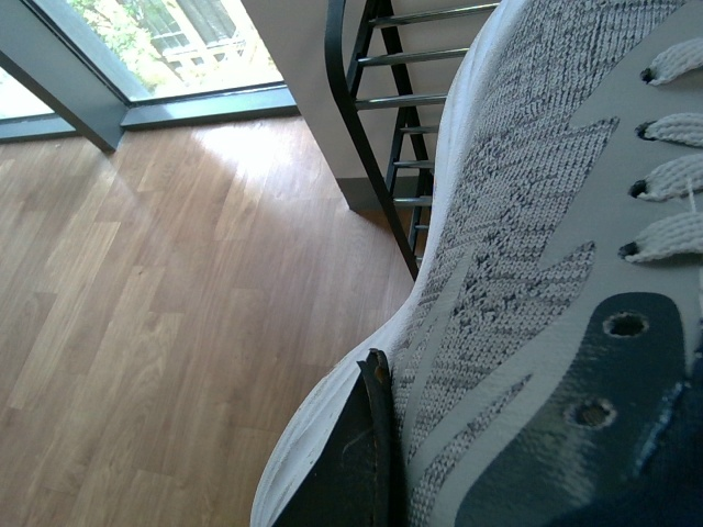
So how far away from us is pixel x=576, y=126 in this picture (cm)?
Close to 8 cm.
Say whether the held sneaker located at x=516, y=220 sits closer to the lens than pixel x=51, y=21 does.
Yes.
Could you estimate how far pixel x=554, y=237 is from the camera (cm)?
I'd estimate 7 cm.
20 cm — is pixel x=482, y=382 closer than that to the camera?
Yes.
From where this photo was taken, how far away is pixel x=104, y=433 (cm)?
Close to 85 cm.
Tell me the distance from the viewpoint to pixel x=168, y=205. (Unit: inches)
Around 43 in.
